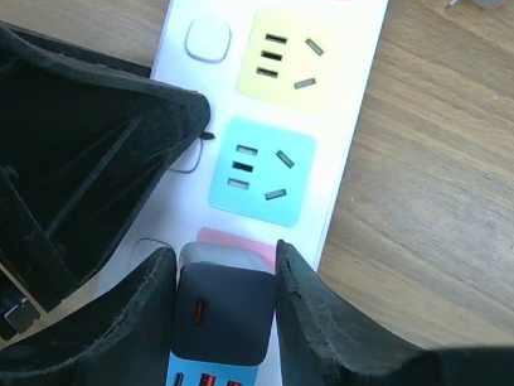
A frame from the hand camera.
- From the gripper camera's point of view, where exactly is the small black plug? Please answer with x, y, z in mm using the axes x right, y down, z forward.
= -6, 34, 136
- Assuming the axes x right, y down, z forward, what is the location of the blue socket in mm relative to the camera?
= 7, -8, 182
